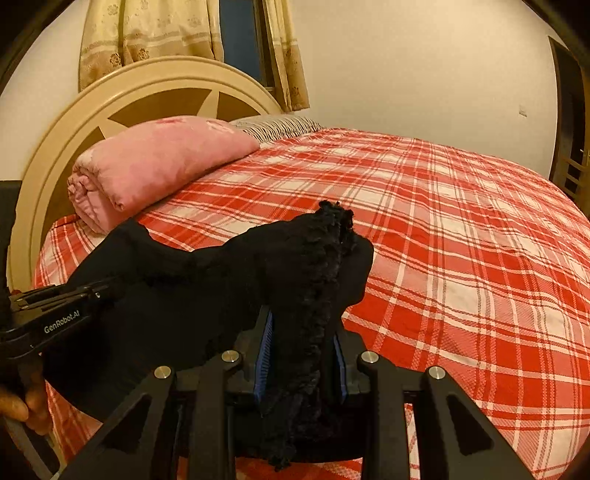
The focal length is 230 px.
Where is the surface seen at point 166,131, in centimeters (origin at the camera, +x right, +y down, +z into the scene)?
(-35.1, -32.8, 46.6)

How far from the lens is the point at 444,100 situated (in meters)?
1.233

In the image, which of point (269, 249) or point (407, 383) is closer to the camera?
point (407, 383)

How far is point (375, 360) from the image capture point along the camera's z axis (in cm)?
7.3

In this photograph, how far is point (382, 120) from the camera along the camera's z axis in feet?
4.875

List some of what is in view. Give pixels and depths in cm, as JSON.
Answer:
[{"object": "plaid cover", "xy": [461, 240], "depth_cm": 29.1}, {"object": "striped pillow", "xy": [277, 126], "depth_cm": 94.1}]

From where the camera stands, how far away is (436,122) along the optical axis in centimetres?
136.5

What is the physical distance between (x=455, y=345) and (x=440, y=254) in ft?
0.469

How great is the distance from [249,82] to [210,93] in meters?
0.328

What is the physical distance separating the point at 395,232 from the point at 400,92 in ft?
5.655

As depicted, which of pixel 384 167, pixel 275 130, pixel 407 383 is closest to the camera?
pixel 407 383

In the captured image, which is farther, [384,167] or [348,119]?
[348,119]

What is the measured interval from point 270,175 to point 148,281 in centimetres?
42.9

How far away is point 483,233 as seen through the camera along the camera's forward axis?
297 mm

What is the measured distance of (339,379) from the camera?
0.071 metres

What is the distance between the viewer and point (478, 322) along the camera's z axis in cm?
18.0

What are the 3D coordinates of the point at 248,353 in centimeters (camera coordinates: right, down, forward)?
(-1.9, 3.8, 7.9)

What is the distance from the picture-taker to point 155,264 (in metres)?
0.172
